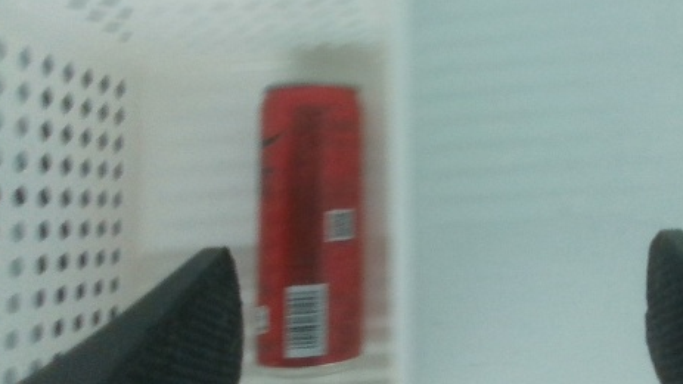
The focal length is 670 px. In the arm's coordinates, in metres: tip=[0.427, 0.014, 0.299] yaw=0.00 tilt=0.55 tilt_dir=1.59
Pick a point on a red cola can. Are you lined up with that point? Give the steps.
Red cola can: pixel (313, 242)
Spot straight below the gripper: (449, 259)
Error right in the image ≈ -0.063 m
Error up in the image ≈ 0.010 m
Image right, in the arm's axes = (cos(yaw), sin(yaw)) = (cos(0.00), sin(0.00)) = (1.000, 0.000)
Image up, in the arm's axes = (-sin(yaw), cos(yaw)) = (0.000, 1.000)
Move = error right × image right + error up × image up = -0.063 × (1.000, 0.000) + 0.010 × (0.000, 1.000) = (-0.063, 0.010) m
Goal = tip + move = (0.427, 0.014) + (-0.063, 0.010) = (0.364, 0.024) m
Distance to move = √((-0.063)² + 0.010²) = 0.064 m
Lined up (within 0.02 m)? 0.064 ≥ 0.02, so no
